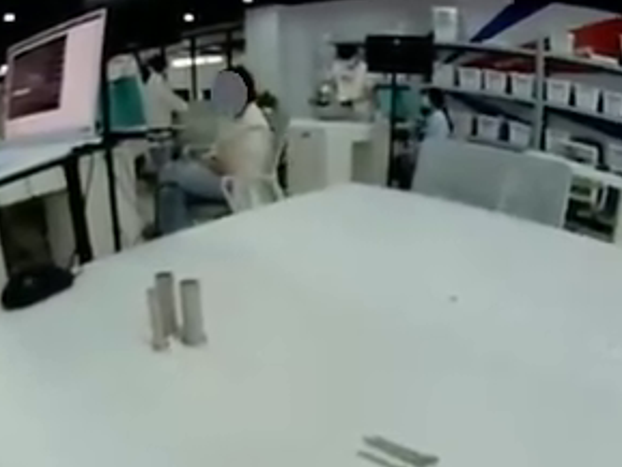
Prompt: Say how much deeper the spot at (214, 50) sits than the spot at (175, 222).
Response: The spot at (214, 50) is farther by 3.49 metres.

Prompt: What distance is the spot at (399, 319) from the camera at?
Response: About 0.51 metres.

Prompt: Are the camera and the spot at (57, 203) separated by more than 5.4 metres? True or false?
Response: false

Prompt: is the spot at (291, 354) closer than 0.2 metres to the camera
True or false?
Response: false

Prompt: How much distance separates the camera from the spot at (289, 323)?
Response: 0.48 metres, roughly.

